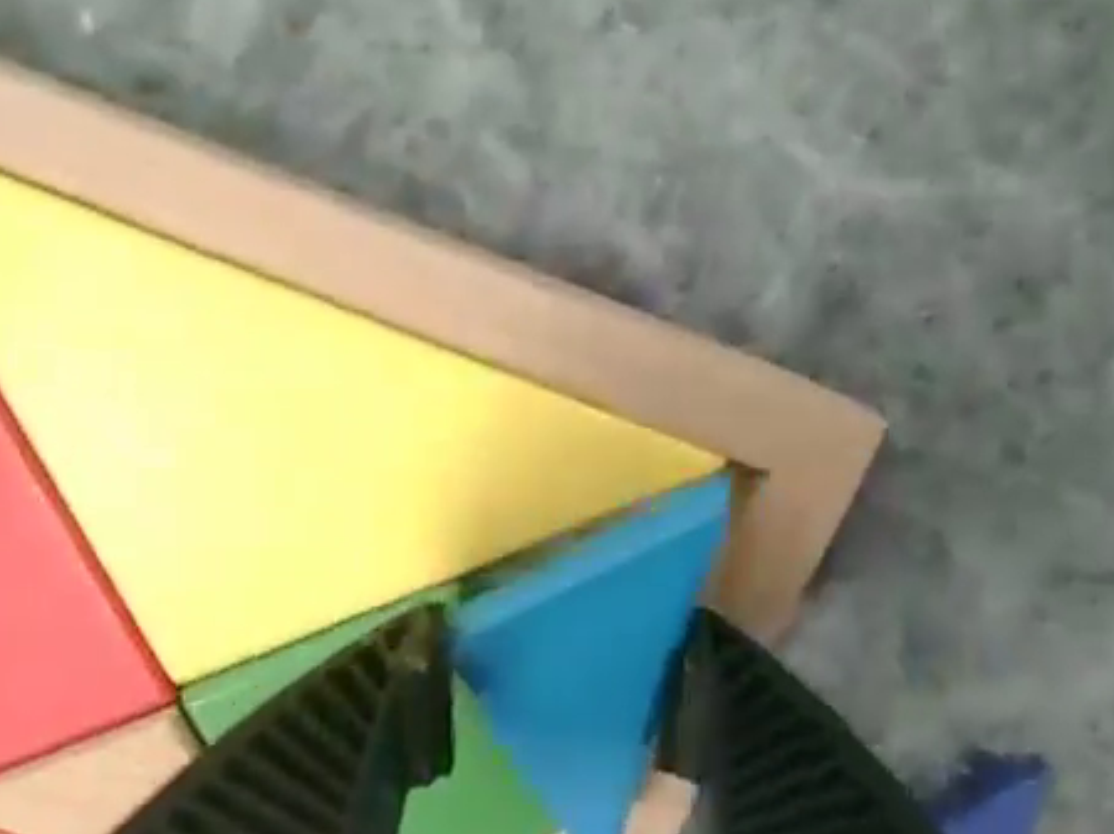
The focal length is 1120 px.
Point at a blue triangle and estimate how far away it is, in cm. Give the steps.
Location: (595, 629)
Opposite edges: (454, 609), (666, 678)
Apparent size = √((666 - 454)² + (678 - 609)²) = 223 px
Physical size ≈ 2.4 cm
Depth = focal length · physical size / apparent size = 1120 · 2.4 / 223 = 12.1 cm
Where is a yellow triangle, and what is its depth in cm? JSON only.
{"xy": [261, 444], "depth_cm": 12.1}
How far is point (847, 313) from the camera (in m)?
0.127
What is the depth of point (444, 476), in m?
0.122
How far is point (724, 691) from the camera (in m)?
0.111
